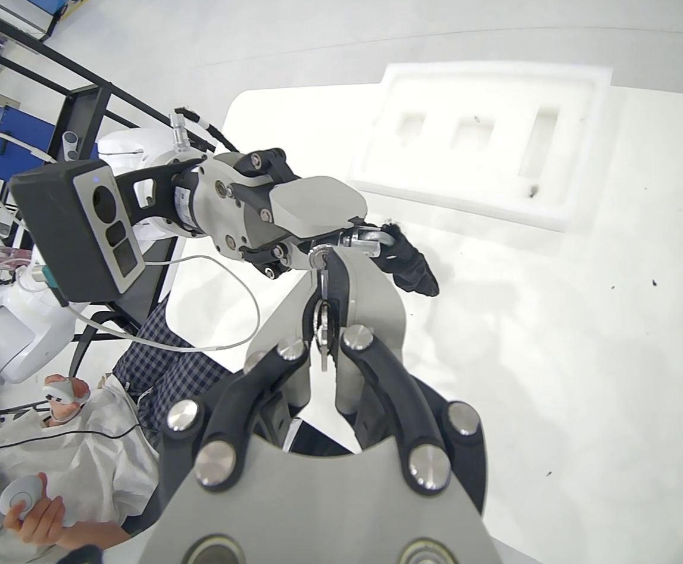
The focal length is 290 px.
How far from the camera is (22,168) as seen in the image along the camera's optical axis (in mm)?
1302

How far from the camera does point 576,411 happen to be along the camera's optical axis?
0.336 meters

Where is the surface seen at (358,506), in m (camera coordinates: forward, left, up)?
(0.055, -0.003, -0.043)

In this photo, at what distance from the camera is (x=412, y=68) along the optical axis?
424 millimetres

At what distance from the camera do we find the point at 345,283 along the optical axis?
0.104 metres

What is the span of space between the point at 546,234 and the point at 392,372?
1.286 ft

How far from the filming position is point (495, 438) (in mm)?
370

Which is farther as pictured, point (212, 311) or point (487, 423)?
point (212, 311)

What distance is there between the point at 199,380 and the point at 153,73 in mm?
2459

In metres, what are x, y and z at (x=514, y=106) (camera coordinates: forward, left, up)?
(0.366, -0.232, 0.235)

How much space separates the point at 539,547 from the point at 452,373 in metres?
0.226

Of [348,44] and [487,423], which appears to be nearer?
[487,423]

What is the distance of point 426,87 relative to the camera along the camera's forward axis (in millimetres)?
419

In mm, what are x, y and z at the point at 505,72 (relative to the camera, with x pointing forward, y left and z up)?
(368, -225, 286)

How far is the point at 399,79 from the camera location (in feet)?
1.424

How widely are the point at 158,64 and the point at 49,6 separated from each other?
3487mm

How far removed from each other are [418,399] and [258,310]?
0.510m

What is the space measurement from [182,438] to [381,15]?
5.502ft

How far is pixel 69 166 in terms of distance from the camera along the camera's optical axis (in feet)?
0.397

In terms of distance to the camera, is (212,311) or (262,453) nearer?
(262,453)

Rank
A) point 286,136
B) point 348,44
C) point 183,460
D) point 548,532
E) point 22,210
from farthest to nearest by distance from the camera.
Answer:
point 348,44 > point 286,136 > point 548,532 > point 22,210 > point 183,460

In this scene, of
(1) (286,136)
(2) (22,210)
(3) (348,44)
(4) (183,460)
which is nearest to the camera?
(4) (183,460)

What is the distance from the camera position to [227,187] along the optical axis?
174 mm
